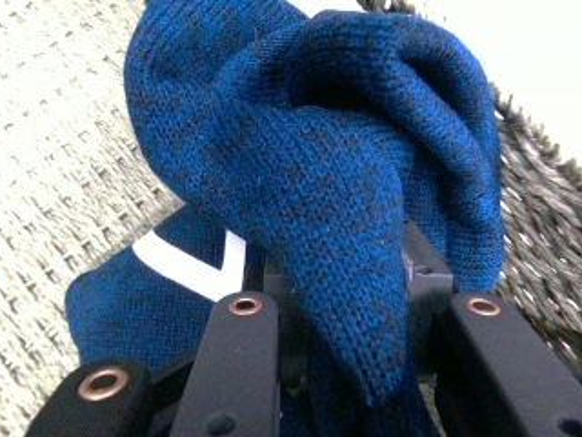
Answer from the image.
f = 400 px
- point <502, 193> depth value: 10.5 cm
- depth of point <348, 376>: 7.0 cm
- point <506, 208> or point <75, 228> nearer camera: point <506, 208>
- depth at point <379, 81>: 8.1 cm
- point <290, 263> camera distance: 7.8 cm
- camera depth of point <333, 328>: 7.1 cm
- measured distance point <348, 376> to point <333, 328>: 0.9 cm
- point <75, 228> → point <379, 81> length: 17.1 cm
